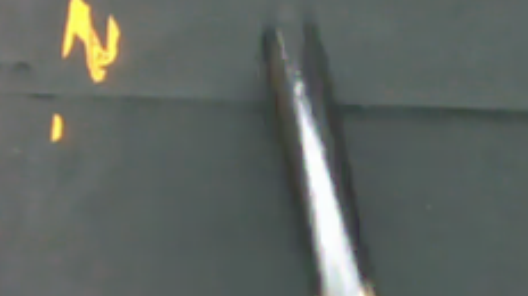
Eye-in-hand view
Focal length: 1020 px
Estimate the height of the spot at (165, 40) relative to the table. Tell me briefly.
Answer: The spot at (165, 40) is 0 millimeters above the table.
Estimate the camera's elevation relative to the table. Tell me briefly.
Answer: The camera is 348 millimeters above the table.
